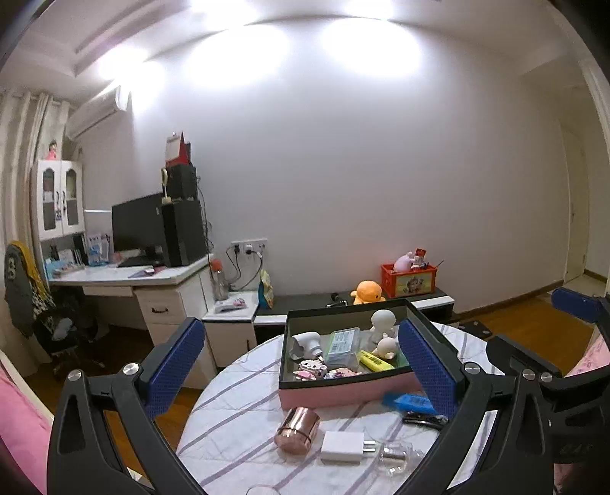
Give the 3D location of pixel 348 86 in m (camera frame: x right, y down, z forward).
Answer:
(0.335, -1.119, 1.288)

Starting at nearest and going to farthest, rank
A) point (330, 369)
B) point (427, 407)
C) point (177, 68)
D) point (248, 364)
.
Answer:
point (427, 407) → point (330, 369) → point (248, 364) → point (177, 68)

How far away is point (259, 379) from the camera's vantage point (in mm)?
361

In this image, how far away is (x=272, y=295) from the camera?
1.439 metres

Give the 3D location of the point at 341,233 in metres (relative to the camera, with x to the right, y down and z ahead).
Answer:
(0.269, -0.111, 1.479)

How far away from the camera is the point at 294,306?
1381 mm

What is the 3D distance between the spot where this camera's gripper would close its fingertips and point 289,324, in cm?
39.6

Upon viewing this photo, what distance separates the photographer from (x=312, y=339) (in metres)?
0.408

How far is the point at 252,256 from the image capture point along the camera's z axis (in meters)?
1.504

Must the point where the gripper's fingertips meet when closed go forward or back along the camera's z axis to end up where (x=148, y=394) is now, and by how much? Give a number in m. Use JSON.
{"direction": "back", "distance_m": 0.074}

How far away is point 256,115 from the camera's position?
53.00 inches

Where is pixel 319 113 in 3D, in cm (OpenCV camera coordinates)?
(13.1, -89.2, 133.6)

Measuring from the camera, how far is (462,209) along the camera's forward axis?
4.654ft

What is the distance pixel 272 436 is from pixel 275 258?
130.2cm

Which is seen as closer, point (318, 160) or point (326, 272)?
point (318, 160)

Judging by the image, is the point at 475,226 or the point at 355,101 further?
the point at 475,226

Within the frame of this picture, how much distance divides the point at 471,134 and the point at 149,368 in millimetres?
2096

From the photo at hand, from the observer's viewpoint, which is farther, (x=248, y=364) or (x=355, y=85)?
(x=355, y=85)

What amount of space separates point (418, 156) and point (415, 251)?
2.165 feet

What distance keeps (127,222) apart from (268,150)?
1.114 metres

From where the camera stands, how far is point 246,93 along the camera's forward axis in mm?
1315

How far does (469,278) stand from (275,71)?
2137 millimetres

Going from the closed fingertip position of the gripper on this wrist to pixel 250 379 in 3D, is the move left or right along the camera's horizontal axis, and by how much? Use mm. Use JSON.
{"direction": "left", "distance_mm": 86}

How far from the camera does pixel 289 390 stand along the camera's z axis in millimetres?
284

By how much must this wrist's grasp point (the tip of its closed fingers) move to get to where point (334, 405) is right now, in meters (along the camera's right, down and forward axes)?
(0.052, 0.193, 0.158)

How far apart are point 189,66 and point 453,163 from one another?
2145 mm

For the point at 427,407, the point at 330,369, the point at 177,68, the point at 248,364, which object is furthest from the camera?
the point at 177,68
